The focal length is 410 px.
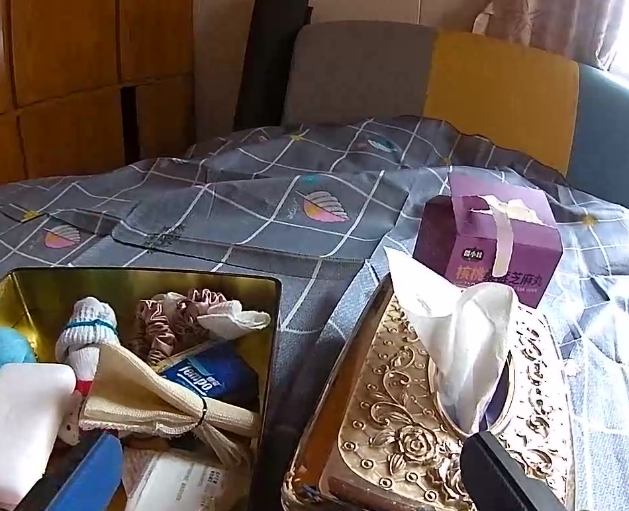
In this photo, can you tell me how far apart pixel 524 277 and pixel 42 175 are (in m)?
1.116

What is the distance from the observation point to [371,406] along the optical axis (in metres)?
0.149

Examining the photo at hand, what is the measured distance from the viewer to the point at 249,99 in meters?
1.185

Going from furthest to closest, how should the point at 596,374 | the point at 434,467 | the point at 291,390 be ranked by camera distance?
the point at 596,374 → the point at 291,390 → the point at 434,467

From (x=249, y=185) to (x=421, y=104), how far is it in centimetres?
59.5

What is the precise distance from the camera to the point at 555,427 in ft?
0.470

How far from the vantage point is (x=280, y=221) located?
1.815ft

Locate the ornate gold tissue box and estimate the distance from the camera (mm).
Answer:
(426, 447), 133 mm

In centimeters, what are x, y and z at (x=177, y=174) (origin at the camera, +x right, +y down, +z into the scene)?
(-24.2, -15.0, 69.3)

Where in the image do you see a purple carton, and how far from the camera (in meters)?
(489, 242), 0.269 meters

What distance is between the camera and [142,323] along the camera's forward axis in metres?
0.320

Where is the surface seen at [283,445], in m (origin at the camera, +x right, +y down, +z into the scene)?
(-0.020, 0.123, 0.244)

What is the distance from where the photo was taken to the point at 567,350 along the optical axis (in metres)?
0.350

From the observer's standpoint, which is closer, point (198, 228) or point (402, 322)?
point (402, 322)

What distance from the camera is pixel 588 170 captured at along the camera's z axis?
32.42 inches

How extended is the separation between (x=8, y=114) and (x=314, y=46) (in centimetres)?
82.6

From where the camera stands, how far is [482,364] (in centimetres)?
14.6

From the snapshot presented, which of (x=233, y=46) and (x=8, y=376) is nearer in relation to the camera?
(x=8, y=376)

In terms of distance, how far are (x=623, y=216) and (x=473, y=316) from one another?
0.751 meters
